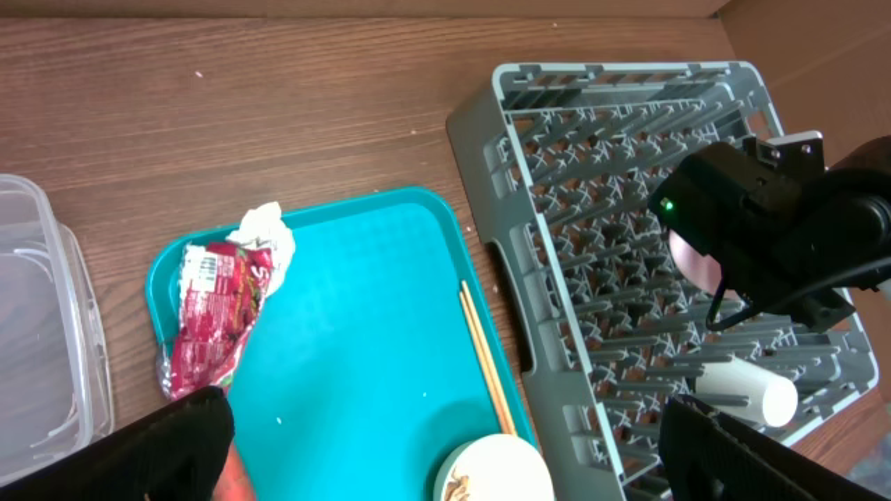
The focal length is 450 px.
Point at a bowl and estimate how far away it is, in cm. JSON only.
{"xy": [503, 466], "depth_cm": 45.5}
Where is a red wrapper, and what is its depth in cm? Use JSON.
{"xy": [224, 280], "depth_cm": 38.4}
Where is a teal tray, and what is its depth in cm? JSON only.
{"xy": [359, 370], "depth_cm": 44.2}
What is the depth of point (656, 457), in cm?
53.0
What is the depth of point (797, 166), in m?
0.365
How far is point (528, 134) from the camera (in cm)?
56.7
